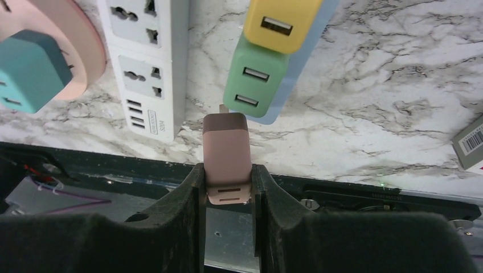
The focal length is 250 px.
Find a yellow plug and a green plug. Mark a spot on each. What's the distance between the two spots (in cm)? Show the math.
Yellow plug: at (279, 21), depth ≈ 9.7 cm
Green plug: at (258, 67), depth ≈ 11.3 cm
Gap in the image plane ≈ 1.6 cm
Depth gap = 11.3 - 9.7 = 1.6 cm
Total distance = √(gap in the image plane² + depth gap²) = √(1.6² + 1.6²) = 2.3 cm
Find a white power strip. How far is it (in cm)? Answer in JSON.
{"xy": [144, 24], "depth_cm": 15.6}
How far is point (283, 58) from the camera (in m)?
0.11
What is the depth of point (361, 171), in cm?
27.6
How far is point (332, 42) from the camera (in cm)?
17.2
